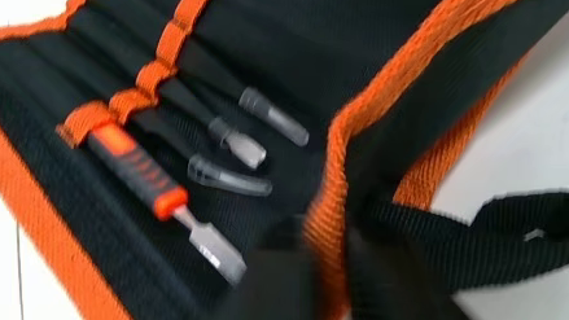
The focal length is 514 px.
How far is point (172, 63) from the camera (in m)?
0.168
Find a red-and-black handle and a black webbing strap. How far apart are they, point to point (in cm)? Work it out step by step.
Red-and-black handle: pixel (142, 174), depth ≈ 14.7 cm
Black webbing strap: pixel (511, 237), depth ≈ 9.7 cm
Offset across the image ≈ 8.4 cm
Depth offset = 14.7 − 9.7 = 5.0 cm
Distance = √(offset across the image² + depth offset²) = √(8.4² + 5.0²) = 9.8 cm
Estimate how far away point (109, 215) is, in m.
0.141
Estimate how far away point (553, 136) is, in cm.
11.3
